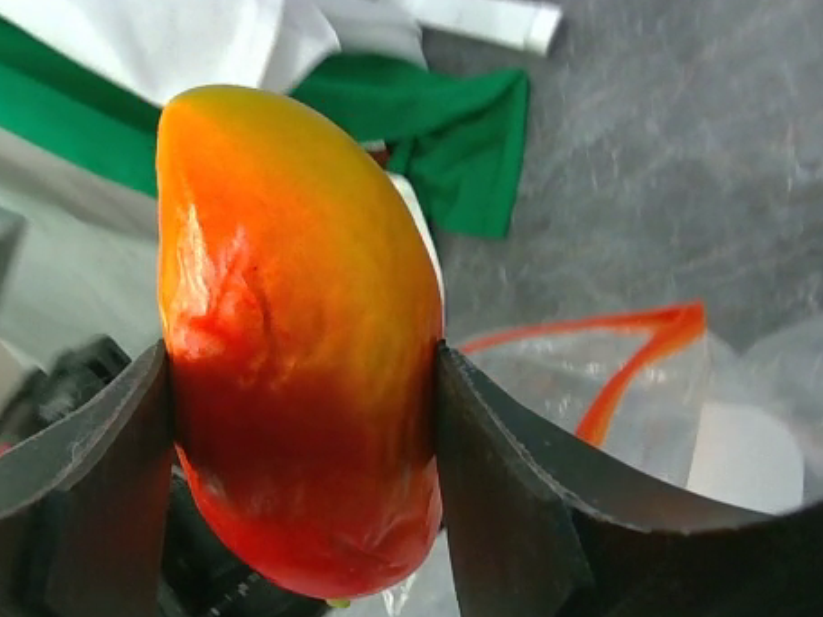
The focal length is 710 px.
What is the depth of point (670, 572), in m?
0.05
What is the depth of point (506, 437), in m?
0.09
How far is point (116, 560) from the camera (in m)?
0.09
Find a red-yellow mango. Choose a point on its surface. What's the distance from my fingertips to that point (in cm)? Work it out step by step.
Where the fingertips would meet: at (308, 362), depth ≈ 14.9 cm
Red-yellow mango: at (293, 334), depth ≈ 12.2 cm
Forward = object depth − fingertip depth = 12.2 − 14.9 = -2.7 cm
Right of the fingertips ≈ -0.2 cm
Down from the fingertips ≈ -0.8 cm
Distance = √(forward² + right² + down²) = √((-2.7)² + (-0.2)² + (-0.8)²) = 2.8 cm
